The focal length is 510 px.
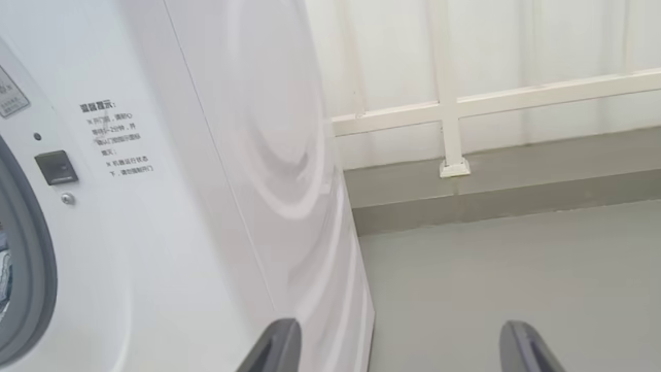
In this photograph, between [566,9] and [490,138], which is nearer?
[566,9]

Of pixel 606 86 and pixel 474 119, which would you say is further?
pixel 474 119

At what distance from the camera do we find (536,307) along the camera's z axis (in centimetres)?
85.3

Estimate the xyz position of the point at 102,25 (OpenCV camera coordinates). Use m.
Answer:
(-0.127, -0.087, 0.315)

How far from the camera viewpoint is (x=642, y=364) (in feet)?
2.198

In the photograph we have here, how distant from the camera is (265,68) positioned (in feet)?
1.716

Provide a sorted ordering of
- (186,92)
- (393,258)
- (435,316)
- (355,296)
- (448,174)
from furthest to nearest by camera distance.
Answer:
(448,174) → (393,258) → (435,316) → (355,296) → (186,92)

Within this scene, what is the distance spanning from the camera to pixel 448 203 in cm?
121.3

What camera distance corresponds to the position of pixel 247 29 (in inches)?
19.47

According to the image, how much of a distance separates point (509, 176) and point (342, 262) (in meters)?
0.671

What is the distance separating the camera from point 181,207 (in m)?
0.352

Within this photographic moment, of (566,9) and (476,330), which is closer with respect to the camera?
(476,330)

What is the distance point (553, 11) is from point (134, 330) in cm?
118.3

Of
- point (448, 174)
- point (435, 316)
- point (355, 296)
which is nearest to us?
point (355, 296)

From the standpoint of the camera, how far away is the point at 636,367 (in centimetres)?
66.9

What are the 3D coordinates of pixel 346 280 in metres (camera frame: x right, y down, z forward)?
(0.019, 0.136, 0.728)

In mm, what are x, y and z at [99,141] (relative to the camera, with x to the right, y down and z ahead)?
(-145, -26, 342)

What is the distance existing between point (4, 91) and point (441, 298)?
76.8cm

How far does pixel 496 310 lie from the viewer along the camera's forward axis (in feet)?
2.848

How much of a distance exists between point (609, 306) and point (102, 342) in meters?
0.775

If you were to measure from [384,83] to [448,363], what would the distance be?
2.582 ft

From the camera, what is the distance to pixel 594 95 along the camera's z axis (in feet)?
4.001

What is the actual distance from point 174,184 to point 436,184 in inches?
39.29
